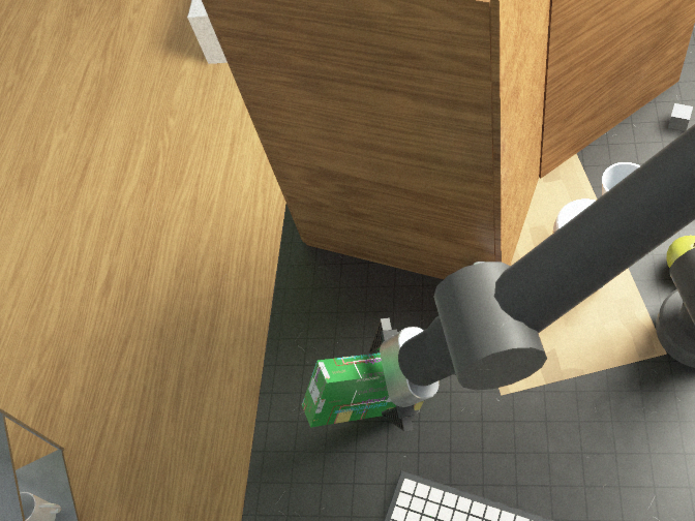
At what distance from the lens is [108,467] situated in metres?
2.070

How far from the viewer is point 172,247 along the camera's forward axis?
241.9 centimetres

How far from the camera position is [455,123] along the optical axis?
2.770 feet

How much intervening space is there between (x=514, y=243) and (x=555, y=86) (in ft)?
0.788

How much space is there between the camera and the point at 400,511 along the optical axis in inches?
38.75

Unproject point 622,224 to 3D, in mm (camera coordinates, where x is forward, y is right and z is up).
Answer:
(678, 249, 32)

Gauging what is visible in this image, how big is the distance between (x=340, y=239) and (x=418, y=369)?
1.263ft

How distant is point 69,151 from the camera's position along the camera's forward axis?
271.8 centimetres

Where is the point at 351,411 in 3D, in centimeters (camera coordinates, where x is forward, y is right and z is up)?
(99.6, 0.5, -19.9)

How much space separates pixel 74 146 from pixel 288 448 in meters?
1.985

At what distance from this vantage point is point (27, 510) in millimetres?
2020

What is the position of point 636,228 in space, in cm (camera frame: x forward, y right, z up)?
(67.4, 26.1, 2.9)

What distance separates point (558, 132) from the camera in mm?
1164

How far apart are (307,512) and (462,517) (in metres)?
0.209

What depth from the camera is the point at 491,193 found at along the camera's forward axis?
0.931m

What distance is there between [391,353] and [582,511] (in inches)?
12.99

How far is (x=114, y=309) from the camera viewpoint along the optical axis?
2334 millimetres
